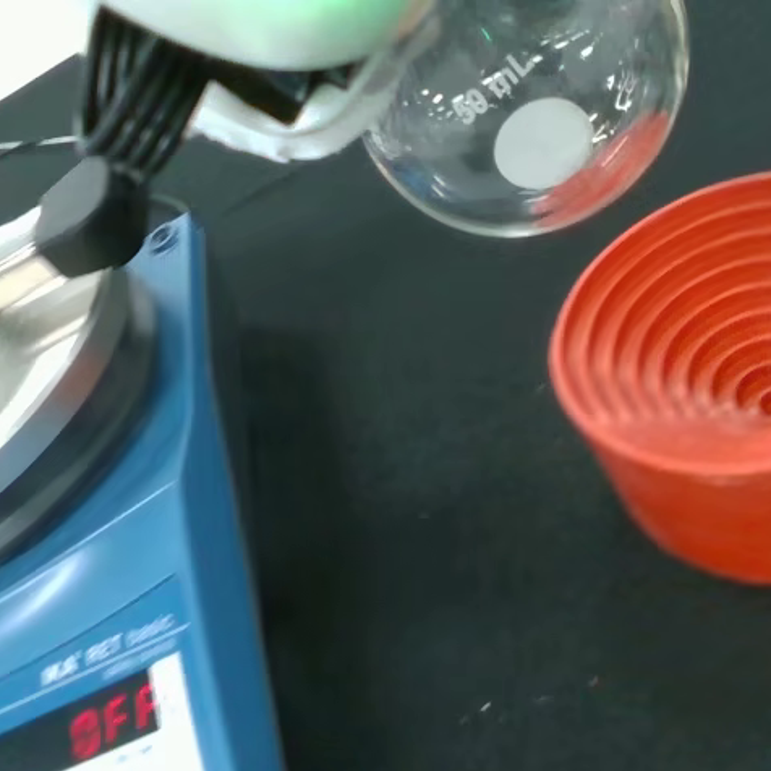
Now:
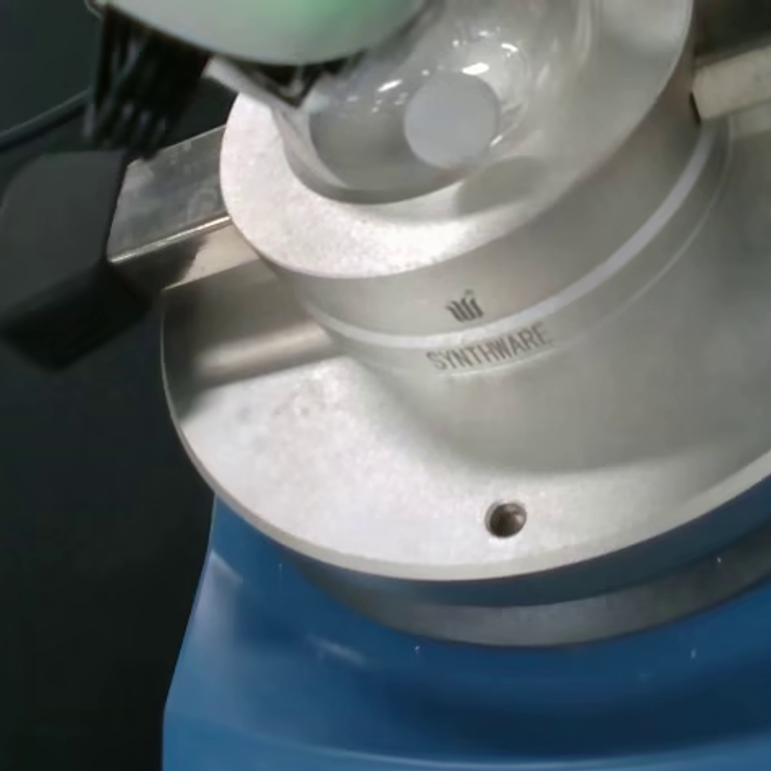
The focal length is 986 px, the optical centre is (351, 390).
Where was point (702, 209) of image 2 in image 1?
out of view
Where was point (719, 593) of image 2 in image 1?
[18, 530]
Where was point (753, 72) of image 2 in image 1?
out of view
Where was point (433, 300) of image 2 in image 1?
out of view
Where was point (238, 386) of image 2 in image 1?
out of view
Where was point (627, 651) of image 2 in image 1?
out of view
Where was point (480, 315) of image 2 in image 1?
out of view
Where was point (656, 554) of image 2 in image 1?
out of view
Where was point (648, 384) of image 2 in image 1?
out of view
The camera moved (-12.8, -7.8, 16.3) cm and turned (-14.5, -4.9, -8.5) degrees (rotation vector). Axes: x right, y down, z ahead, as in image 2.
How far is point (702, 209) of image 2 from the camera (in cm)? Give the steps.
In image 1: out of view, so can't triangulate
Depth by eye ~ 14.5 cm
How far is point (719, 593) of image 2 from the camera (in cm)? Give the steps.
In image 1: (18, 530)
Lens distortion: small
Without the rotation = (18, 530) rotated by (14.5, 4.9, 8.5) degrees = (111, 236)
Parallax in x = 111 - 719 = -608 px
Pixels from centre = 111 - 351 = -240 px
Depth = (focal length * move right - pixels from centre * move ahead) / parallax = (986 * (-12.8) - (-240) * 16.3) / (-608) = (-12620.8 - (-3912)) / (-608) = -8708.8 / (-608) = 14.3 cm
